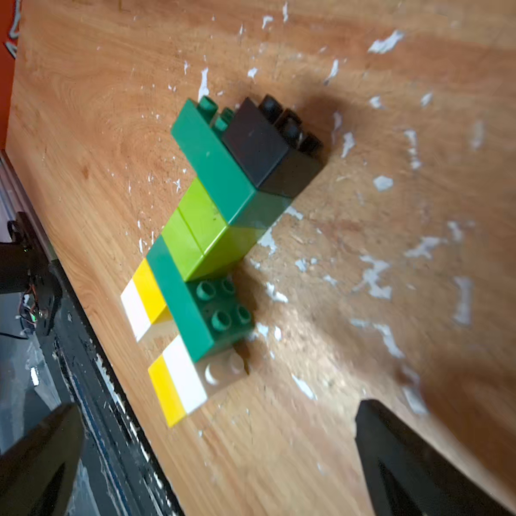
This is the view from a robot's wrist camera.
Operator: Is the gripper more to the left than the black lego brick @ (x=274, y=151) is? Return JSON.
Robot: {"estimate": true}
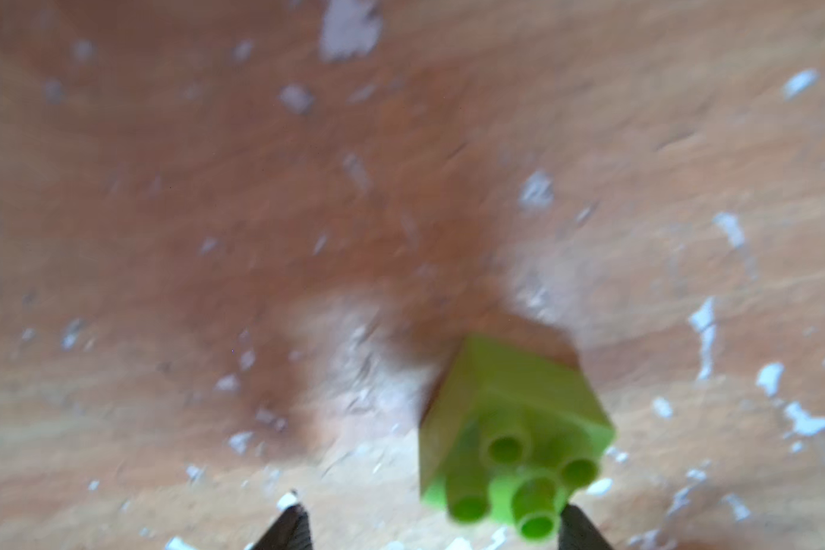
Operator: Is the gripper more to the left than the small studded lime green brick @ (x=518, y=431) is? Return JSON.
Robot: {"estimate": true}
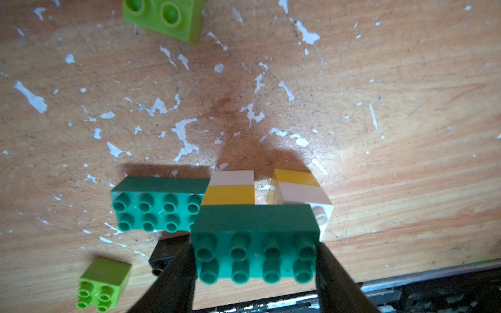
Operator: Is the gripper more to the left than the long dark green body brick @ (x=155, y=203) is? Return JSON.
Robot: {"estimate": false}
